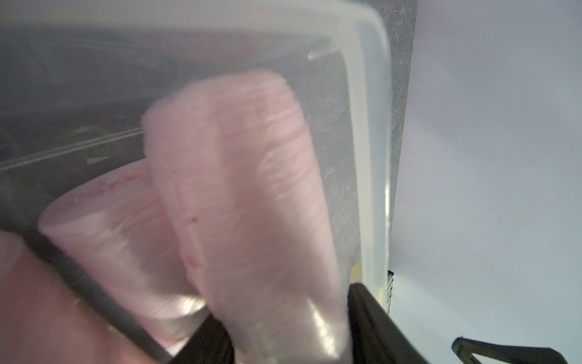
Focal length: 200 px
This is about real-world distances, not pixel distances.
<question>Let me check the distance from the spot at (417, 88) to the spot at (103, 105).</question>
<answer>0.425 meters</answer>
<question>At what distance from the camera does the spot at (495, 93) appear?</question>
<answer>0.312 meters</answer>
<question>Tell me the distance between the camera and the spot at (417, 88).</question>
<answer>0.361 meters</answer>
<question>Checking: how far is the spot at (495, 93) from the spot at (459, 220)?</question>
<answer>0.219 meters</answer>
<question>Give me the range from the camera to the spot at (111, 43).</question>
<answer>0.082 meters</answer>
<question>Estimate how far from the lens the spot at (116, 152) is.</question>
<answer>0.089 meters</answer>
